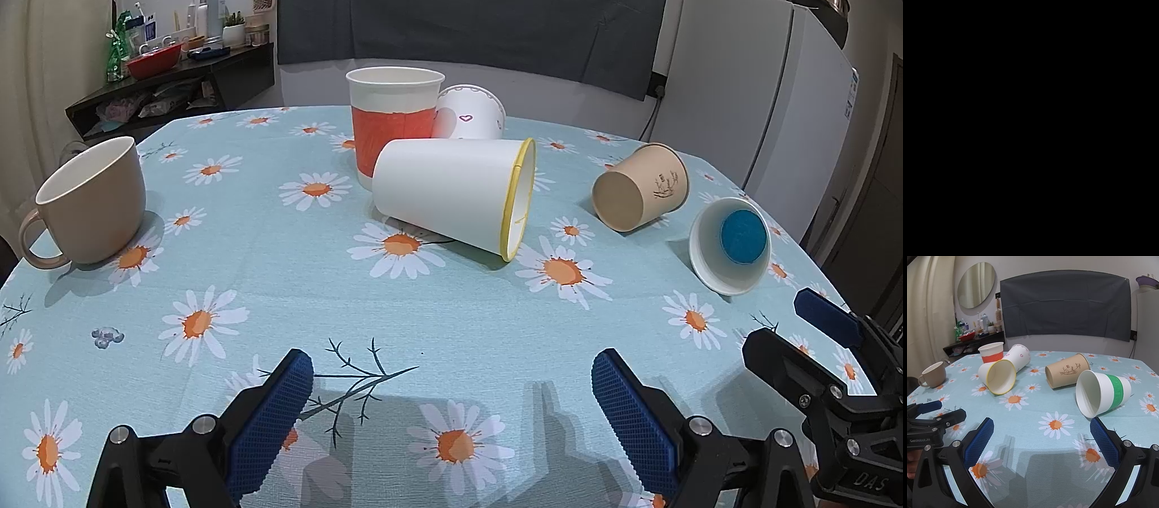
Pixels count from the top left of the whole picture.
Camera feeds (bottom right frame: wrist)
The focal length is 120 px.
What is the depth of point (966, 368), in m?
0.431
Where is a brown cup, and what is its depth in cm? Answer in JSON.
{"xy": [1067, 373], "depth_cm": 23.8}
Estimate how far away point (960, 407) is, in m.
0.223
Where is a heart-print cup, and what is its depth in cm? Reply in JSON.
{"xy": [1019, 357], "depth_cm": 32.4}
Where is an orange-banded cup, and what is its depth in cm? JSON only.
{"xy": [992, 354], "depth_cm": 29.8}
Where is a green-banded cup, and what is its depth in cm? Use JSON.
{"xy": [1103, 392], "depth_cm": 14.8}
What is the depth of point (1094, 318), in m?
0.786
